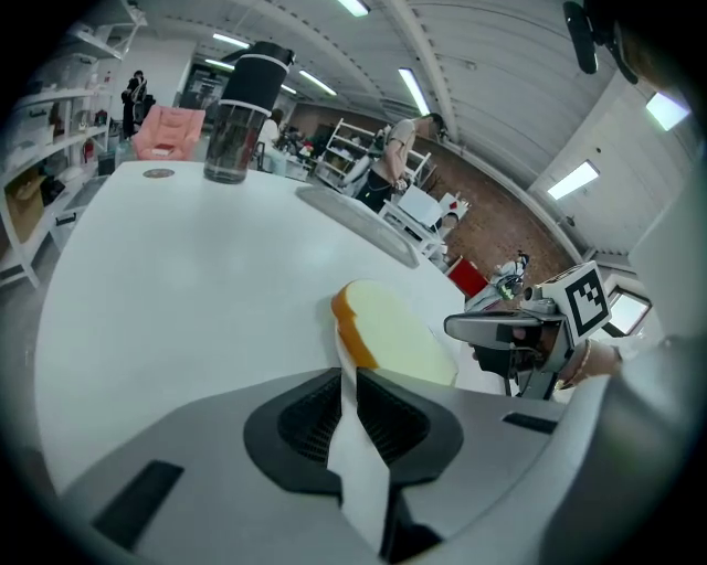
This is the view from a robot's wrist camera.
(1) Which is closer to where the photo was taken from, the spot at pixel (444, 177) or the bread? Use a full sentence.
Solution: Of the spot at pixel (444, 177) and the bread, the lower depth value goes to the bread.
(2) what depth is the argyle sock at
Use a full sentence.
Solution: I can't spot any argyle sock.
